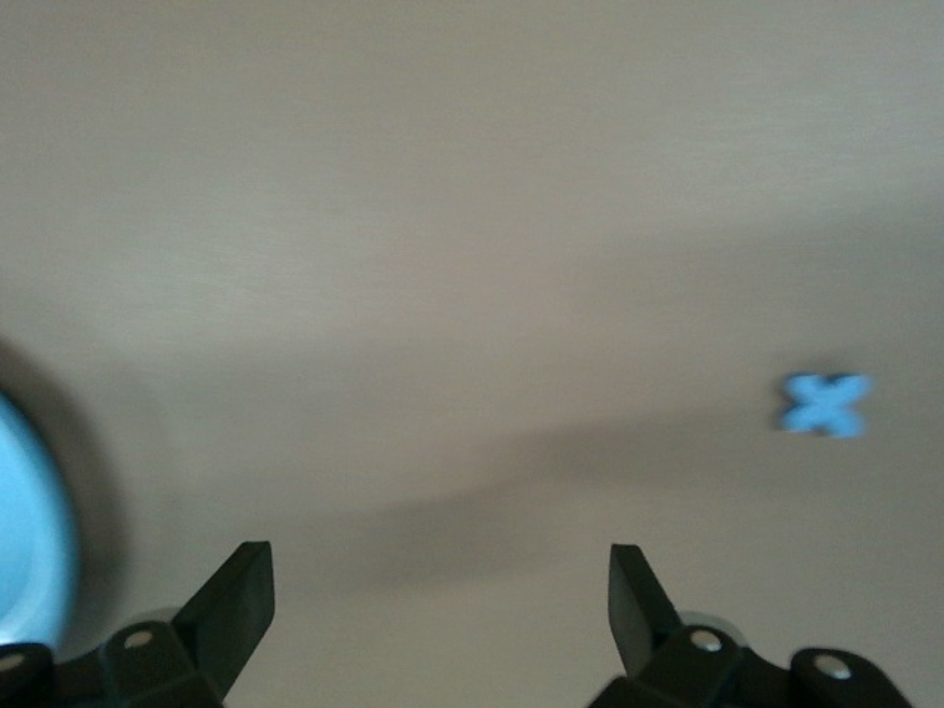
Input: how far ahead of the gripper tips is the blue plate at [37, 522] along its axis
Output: Close to 0.072 m.
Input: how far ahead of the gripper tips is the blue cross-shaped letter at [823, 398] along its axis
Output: Close to 0.052 m.
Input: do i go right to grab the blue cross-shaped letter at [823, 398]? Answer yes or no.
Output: yes
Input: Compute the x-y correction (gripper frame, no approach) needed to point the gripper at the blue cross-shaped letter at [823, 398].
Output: Move the gripper 0.140 m right and 0.043 m up.
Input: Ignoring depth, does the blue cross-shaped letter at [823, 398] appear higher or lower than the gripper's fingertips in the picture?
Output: In the picture, the blue cross-shaped letter at [823, 398] appears higher than the gripper's fingertips.
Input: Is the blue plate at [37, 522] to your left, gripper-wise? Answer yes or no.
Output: yes
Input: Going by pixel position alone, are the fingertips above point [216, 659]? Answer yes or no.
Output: Yes.
